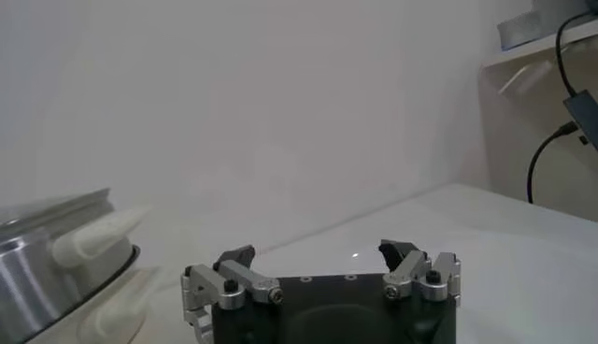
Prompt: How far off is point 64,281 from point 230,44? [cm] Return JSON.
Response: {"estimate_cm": 44.0}

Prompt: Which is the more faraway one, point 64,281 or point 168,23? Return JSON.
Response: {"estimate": "point 168,23"}

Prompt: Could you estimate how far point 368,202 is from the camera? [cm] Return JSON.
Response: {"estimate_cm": 62.0}

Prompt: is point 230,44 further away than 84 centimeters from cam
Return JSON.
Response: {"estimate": false}

